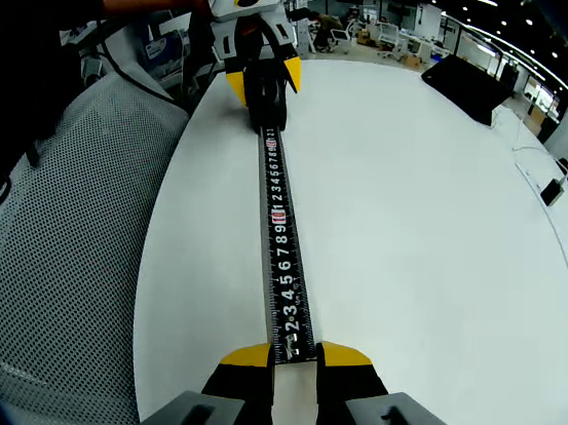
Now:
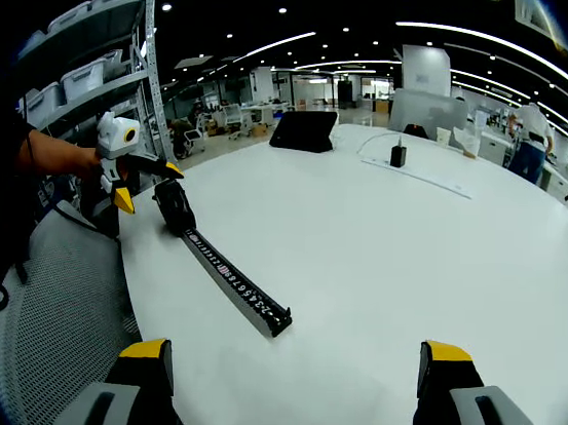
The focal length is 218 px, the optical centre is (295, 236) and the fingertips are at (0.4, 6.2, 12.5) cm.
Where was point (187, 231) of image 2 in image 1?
[268, 131]
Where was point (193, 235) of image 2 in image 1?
[273, 140]
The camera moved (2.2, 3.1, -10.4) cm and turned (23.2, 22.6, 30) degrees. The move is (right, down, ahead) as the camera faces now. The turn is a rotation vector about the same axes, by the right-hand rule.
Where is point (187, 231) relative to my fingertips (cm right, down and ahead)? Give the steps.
In image 1: (268, 131)
Lens distortion: too large to triangulate
Estimated depth ≈ 31.6 cm
Right of the camera ≈ -17.2 cm
Down from the camera ≈ -0.7 cm
Offset = (right, down, depth) - fingertips = (-17.2, -0.7, 31.6) - (0.4, 6.2, 12.5) = (-17.6, -6.9, 19.1) cm
Between the fingers? no
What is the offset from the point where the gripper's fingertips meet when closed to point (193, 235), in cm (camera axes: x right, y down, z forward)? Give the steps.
In image 1: (273, 140)
Lens distortion: too large to triangulate
Estimated depth ≈ 30.6 cm
Right of the camera ≈ -15.5 cm
Down from the camera ≈ -0.1 cm
Offset = (right, down, depth) - fingertips = (-15.5, -0.1, 30.6) - (0.4, 6.2, 12.5) = (-15.9, -6.3, 18.1) cm
Between the fingers? no
